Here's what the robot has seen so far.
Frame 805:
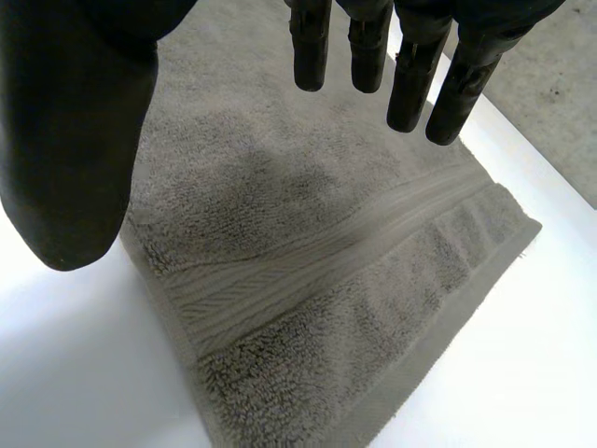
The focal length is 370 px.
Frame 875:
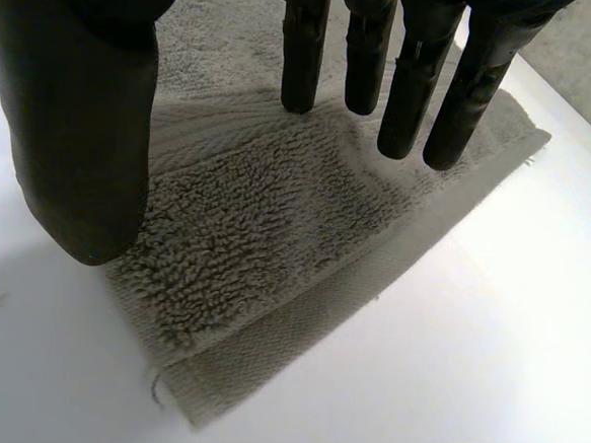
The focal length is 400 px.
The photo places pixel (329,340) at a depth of 12.6 cm.
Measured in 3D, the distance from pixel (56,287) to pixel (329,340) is 7.8 cm.
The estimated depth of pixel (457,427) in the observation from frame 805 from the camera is 19.7 cm.
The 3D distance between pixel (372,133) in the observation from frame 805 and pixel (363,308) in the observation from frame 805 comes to 17.7 cm.
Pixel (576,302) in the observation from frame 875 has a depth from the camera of 23.2 cm.
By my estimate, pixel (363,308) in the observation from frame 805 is 20.0 cm from the camera.
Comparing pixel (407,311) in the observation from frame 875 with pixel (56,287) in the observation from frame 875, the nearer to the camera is pixel (56,287) in the observation from frame 875.
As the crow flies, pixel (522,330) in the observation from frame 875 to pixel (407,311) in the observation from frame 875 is 7.6 cm.
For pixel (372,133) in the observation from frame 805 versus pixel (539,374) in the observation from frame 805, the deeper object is pixel (372,133) in the observation from frame 805.
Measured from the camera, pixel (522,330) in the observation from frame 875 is 18.8 cm away.
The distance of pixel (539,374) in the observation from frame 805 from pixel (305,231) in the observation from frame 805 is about 20.5 cm.
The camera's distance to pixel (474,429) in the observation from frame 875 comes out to 14.0 cm.
